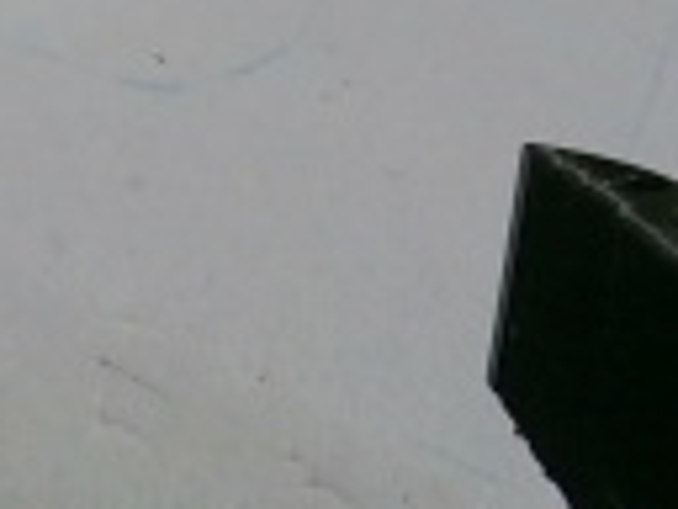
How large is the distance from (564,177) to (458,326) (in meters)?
0.10

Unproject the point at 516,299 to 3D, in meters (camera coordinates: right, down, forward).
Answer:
(0.016, 0.004, 0.116)

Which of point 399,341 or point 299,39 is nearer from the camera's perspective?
point 399,341

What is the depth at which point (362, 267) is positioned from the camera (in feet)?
0.69

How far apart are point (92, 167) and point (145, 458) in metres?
0.06

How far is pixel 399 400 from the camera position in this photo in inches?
7.51

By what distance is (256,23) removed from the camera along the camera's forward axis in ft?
0.82

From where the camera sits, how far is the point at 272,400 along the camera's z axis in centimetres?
18.6

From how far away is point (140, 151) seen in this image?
219 millimetres

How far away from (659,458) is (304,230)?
12.3cm

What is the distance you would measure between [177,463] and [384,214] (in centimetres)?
6.8

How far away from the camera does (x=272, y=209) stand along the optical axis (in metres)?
0.21

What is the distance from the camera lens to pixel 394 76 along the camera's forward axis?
247 millimetres

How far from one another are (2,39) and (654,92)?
0.13m

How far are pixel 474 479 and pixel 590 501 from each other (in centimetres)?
8.2

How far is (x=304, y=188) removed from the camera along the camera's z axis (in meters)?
0.22

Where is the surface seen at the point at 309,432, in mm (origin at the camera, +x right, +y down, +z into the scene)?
(-5, 28, 183)

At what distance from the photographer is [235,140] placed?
0.23m

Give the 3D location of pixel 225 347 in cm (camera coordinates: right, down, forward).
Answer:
(-1.9, 1.5, 19.1)
